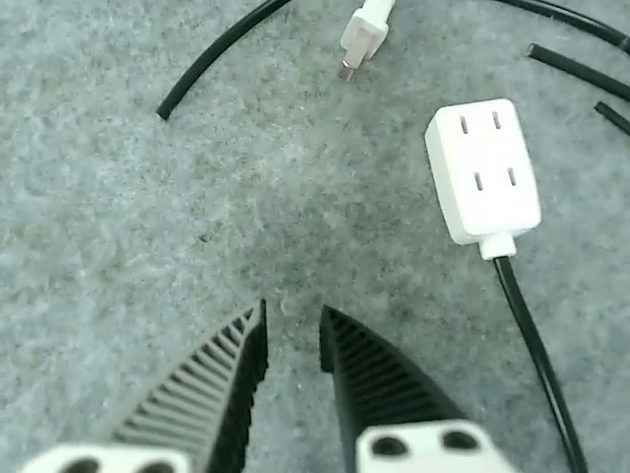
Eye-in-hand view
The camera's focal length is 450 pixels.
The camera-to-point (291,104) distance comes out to 157 millimetres.
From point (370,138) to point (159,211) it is 77 millimetres.
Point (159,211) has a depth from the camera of 151 millimetres.
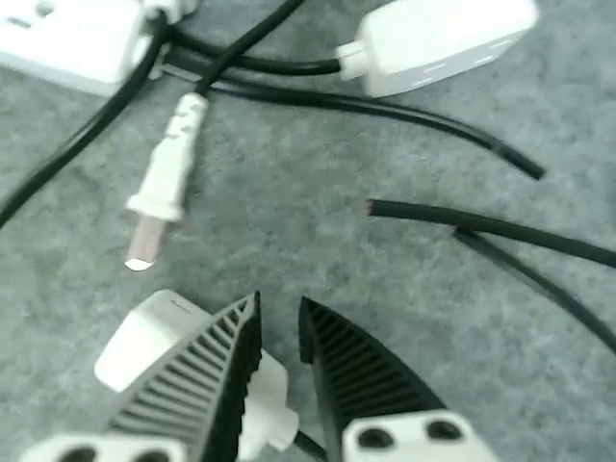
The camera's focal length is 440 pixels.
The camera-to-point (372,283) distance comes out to 128 millimetres.
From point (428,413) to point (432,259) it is 62 millimetres.
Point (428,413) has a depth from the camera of 75 millimetres.
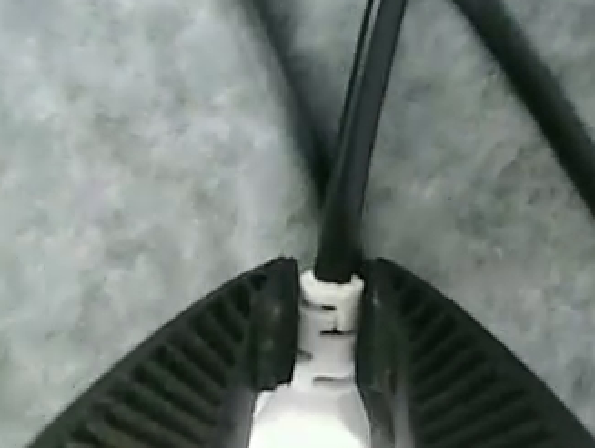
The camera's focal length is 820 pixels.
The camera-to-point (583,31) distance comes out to 118 millimetres.
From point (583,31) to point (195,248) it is 69 millimetres.
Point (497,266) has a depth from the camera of 132 millimetres.
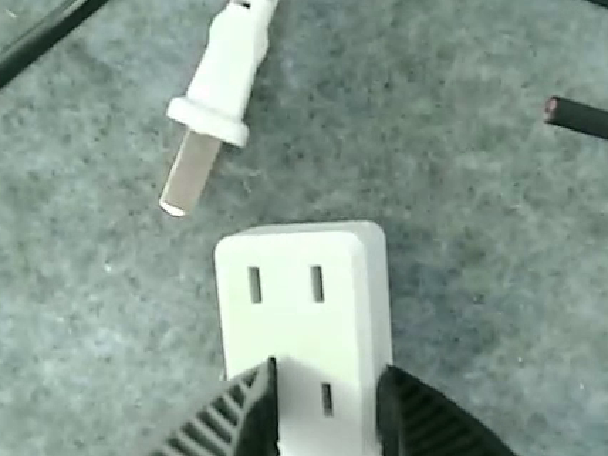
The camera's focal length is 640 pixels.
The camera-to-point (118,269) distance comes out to 120 millimetres.
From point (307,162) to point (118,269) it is 40 millimetres.
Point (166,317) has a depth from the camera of 121 millimetres.
